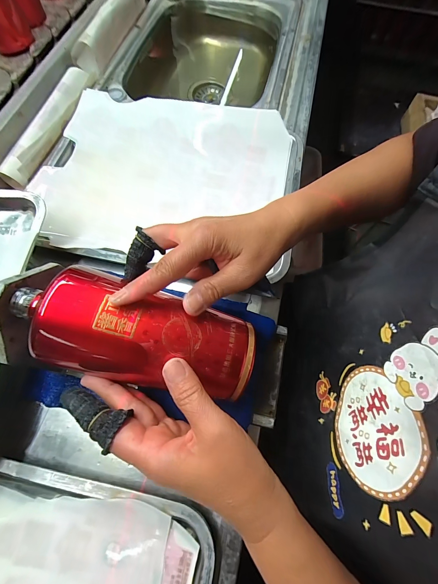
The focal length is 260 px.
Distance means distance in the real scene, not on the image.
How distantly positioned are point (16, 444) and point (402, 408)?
1.194ft

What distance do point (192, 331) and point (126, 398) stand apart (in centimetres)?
7.2

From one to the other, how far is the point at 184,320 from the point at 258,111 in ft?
1.329

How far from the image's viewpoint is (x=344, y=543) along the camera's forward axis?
19.6cm

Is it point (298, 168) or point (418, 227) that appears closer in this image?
point (418, 227)

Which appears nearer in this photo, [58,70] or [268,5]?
[58,70]

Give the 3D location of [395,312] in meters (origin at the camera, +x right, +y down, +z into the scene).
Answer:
(0.136, 0.016, 0.202)

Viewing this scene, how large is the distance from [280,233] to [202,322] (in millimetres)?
101

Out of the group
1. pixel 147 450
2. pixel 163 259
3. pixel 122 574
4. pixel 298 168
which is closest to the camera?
pixel 147 450

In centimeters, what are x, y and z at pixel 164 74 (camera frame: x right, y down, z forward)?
(-15.9, -63.2, 76.0)

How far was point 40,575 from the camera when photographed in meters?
0.234

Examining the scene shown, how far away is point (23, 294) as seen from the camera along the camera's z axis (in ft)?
0.703

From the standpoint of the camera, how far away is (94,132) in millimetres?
450

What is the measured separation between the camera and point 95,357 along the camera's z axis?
203 mm

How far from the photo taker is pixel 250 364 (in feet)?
0.699

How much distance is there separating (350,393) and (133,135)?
49.5 cm

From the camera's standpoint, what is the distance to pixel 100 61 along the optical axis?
51.7 cm

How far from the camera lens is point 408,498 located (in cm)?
15.9

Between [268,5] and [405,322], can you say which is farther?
[268,5]

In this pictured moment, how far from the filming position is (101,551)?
0.782ft

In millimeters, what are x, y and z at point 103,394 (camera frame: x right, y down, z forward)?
(-90, 80, 205)

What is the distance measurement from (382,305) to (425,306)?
0.039 m

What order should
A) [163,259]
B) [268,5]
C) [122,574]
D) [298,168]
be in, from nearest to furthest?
1. [163,259]
2. [122,574]
3. [298,168]
4. [268,5]
